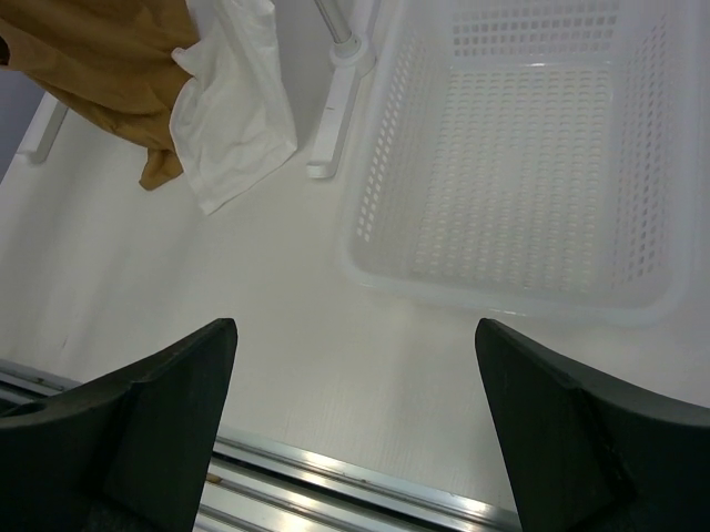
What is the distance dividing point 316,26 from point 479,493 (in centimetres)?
61.6

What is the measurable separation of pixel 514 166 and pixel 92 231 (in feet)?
1.879

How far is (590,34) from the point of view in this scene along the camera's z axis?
0.444m

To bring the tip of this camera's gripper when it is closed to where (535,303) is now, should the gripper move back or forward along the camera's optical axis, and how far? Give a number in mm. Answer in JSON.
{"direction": "forward", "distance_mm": 176}

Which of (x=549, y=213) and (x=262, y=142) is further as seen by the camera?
(x=262, y=142)

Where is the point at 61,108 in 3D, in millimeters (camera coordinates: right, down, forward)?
(-500, -273, 720)

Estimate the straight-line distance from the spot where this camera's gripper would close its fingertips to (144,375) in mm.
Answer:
72

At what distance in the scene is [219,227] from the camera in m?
0.553

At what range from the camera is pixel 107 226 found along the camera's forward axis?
61.4 centimetres

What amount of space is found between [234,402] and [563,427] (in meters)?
0.439

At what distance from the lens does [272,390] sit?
464mm

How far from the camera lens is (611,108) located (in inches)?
17.51

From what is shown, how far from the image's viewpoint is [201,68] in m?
0.635

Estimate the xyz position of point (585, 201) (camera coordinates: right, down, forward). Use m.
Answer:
(0.222, -0.068, 0.424)

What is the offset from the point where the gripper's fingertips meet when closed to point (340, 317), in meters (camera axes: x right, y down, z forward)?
(-0.019, 0.031, 0.318)

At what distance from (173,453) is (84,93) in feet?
1.934

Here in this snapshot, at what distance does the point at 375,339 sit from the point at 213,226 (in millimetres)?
263

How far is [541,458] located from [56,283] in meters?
0.696

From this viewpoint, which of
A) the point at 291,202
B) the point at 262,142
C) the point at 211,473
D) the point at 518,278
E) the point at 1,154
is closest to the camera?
the point at 518,278

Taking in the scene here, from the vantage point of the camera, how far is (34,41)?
469 mm

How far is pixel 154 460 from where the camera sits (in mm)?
90

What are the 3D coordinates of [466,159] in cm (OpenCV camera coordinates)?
(11.8, -12.3, 47.8)

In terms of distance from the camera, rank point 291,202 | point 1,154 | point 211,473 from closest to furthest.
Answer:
1. point 211,473
2. point 291,202
3. point 1,154

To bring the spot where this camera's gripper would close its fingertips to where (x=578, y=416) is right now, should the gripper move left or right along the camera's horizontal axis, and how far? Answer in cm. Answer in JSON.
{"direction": "right", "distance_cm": 4.3}

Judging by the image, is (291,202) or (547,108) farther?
(291,202)

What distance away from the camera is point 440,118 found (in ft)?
1.642
